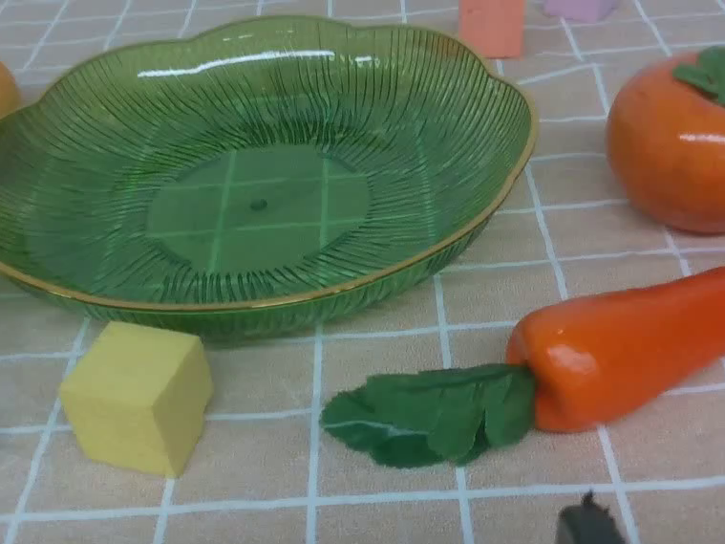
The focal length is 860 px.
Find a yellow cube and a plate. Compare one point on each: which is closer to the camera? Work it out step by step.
Yellow cube: pixel (136, 390), depth ≈ 27.2 cm
Plate: pixel (255, 168), depth ≈ 43.3 cm
Compare the depths: 27.2 < 43.3
Answer: yellow cube
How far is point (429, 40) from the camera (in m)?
0.432
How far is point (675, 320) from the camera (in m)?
0.282
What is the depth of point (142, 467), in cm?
29.1
